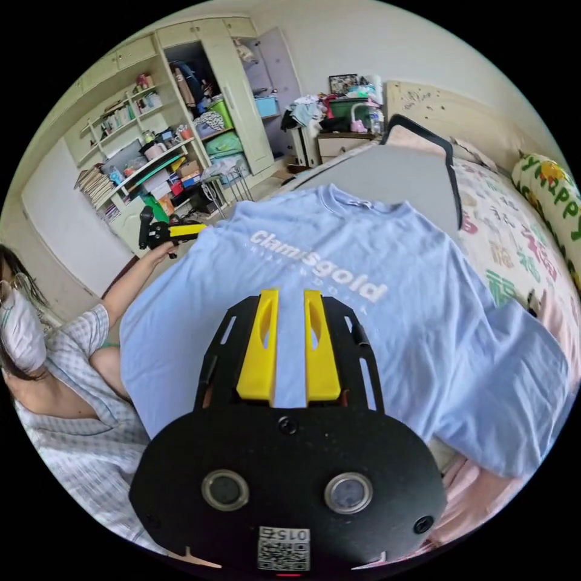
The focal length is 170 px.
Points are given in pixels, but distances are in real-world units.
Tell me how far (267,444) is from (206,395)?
0.034 meters

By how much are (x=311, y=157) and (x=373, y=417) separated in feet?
6.332

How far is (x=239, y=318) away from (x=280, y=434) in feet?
0.210

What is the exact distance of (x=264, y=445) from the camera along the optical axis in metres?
0.039

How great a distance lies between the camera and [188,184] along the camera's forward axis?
1.547 m

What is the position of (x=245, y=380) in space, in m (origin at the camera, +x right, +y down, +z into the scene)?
(-0.019, 0.035, 0.063)

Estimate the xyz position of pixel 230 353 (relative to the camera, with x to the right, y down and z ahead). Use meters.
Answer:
(-0.028, 0.028, 0.074)

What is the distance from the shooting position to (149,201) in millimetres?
1287

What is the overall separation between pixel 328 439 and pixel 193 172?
239.1cm

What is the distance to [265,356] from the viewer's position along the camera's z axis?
0.073 metres

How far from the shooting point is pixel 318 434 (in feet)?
0.136

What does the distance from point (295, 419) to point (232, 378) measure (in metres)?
0.031

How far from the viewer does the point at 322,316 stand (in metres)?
0.095

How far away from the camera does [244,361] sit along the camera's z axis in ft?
0.232

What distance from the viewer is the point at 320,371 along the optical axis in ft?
0.217

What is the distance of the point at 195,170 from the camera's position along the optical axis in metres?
1.521

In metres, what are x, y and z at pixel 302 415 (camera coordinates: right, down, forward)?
(0.004, 0.039, 0.047)
